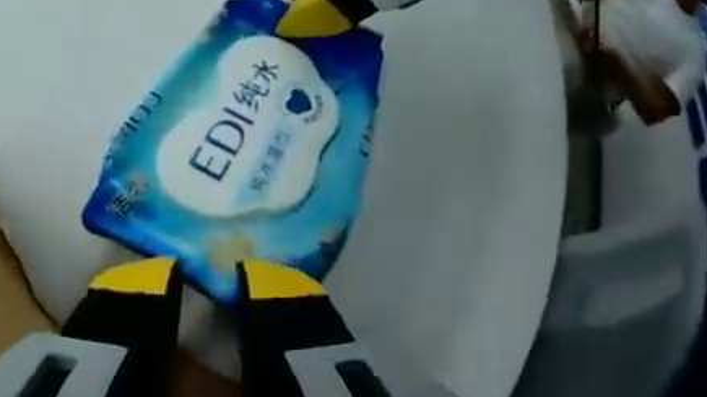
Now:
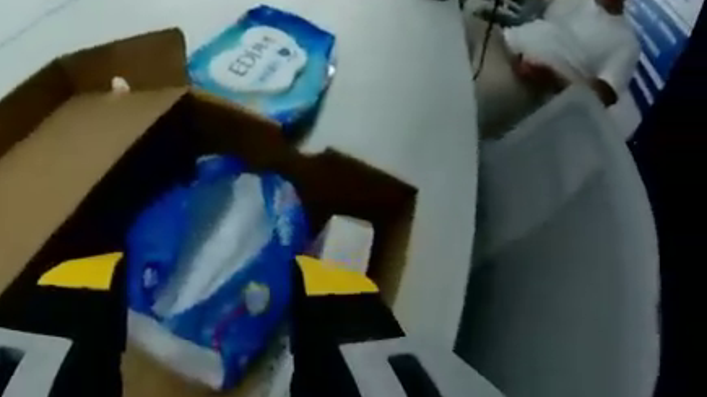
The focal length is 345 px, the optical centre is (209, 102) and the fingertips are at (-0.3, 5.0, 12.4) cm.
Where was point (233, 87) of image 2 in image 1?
[202, 209]
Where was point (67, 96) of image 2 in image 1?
out of view
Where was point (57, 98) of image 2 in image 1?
out of view
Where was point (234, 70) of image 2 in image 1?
[203, 167]
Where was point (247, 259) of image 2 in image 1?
out of view
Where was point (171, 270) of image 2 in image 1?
out of view
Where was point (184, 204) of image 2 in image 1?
out of view
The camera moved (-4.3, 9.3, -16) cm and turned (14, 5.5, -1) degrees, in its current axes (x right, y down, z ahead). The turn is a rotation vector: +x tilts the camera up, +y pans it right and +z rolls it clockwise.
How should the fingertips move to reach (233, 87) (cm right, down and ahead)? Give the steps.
Match in image 1: (202, 209)
Lens distortion: small
Corrected for the turn = (202, 209) rotated by (-14, -5.5, 1) degrees = (163, 312)
Disparity in y = 312 - 87 = 225 px
Pixels from centre = 312 - 102 = 210 px
Depth = (focal length * move down - pixels from centre * move ahead) / disparity = (345 * 9.3 - 210 * (-16)) / 225 = (3208.5 - (-3360)) / 225 = 6568.5 / 225 = 29.2 cm
Right of the camera = (x - centre x) * depth / focal length = (233 - 209) * 29.2 / 345 = 2.0 cm
Down from the camera = (y - centre y) * depth / focal length = (87 - 102) * 29.2 / 345 = -1.3 cm
Offset = (right, down, depth) - fingertips = (2.0, -1.3, 29.2) - (-0.3, 5.0, 12.4) = (2.3, -6.3, 16.8) cm
Would the fingertips close on that exact spot? no
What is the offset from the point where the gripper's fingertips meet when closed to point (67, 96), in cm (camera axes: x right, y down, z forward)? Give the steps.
Match in image 1: out of view, so can't triangulate
Depth ~ 30.5 cm
Right of the camera ~ -13.4 cm
Down from the camera ~ -0.5 cm
Offset = (right, down, depth) - fingertips = (-13.4, -0.5, 30.5) - (-0.3, 5.0, 12.4) = (-13.1, -5.5, 18.1) cm
Would the fingertips close on that exact spot? no
